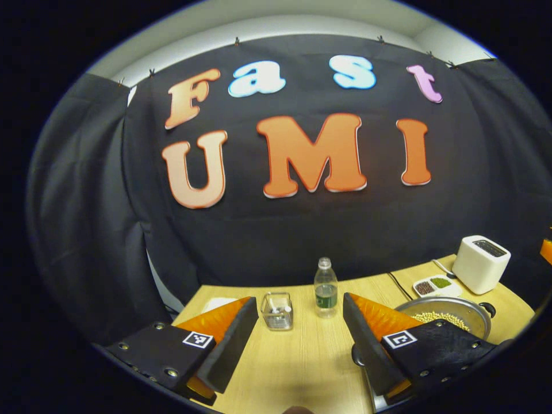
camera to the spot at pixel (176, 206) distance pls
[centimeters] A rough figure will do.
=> Approximately 60 cm
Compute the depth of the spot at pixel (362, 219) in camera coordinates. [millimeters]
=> Approximately 549 mm
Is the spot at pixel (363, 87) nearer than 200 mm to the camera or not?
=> No
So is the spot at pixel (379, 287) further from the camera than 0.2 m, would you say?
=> Yes
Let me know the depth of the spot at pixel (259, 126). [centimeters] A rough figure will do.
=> Approximately 46 cm
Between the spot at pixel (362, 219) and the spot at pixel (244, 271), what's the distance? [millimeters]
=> Approximately 499 mm
